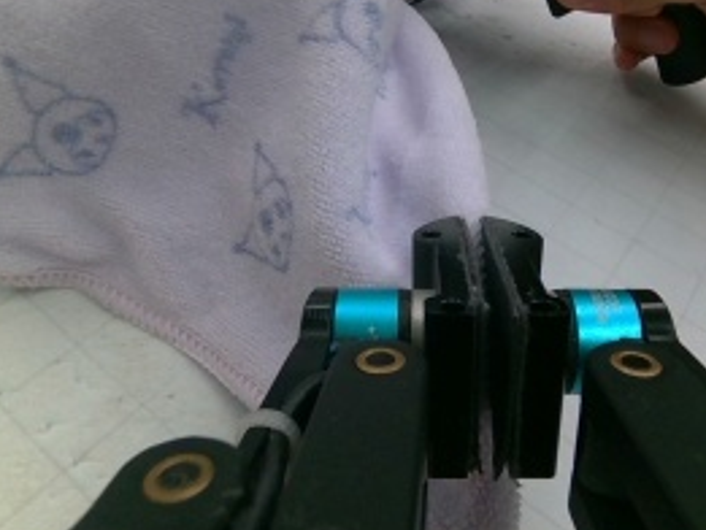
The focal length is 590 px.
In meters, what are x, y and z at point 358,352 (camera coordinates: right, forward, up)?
(0.001, 0.073, -0.011)

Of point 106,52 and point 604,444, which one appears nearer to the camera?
point 604,444

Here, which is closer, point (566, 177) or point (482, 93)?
point (566, 177)

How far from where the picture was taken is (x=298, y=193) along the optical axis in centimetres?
12.6

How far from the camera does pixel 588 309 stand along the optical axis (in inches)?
3.13

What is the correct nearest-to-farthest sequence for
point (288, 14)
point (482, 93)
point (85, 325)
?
point (288, 14) < point (85, 325) < point (482, 93)

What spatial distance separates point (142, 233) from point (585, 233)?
0.136 meters

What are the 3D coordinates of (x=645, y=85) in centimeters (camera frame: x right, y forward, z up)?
(13.4, 25.3, 8.3)

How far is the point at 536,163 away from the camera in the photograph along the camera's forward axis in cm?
21.1

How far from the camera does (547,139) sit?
22.1cm

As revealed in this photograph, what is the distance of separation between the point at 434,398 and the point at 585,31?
10.38 inches

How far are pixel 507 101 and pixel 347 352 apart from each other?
0.622 ft

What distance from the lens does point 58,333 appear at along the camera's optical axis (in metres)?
0.154

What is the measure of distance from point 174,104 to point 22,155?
34mm

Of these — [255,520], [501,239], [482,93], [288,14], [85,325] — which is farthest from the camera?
[482,93]

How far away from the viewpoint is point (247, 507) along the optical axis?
56 mm

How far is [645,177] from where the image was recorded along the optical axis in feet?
0.697

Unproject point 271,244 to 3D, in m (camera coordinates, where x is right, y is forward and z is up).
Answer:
(-0.017, 0.132, 0.005)

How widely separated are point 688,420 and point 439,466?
36mm

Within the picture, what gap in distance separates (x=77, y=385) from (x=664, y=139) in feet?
0.738

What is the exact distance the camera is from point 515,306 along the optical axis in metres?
0.078

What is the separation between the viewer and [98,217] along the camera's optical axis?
144mm

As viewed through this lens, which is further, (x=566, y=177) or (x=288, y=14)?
(x=566, y=177)
